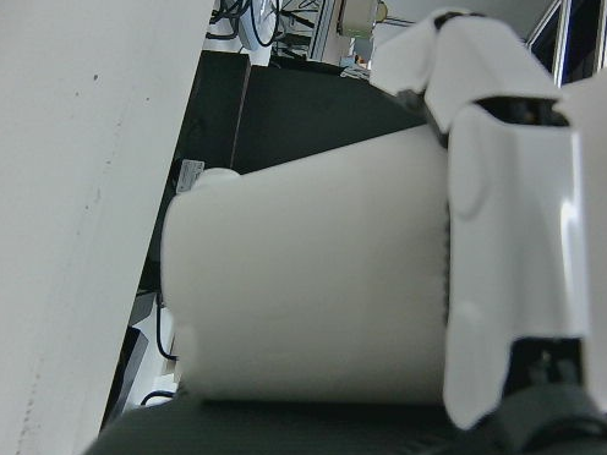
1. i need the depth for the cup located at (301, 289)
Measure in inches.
Roughly 4.2 in.
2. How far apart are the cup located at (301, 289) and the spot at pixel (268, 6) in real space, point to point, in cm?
It comes to 102.8 cm.
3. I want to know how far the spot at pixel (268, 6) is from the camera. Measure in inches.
About 41.1 in.
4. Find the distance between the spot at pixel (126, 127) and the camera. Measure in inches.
The depth is 16.1 in.
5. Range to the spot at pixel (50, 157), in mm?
It's about 318 mm away.
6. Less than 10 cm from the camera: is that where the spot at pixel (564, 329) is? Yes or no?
Yes
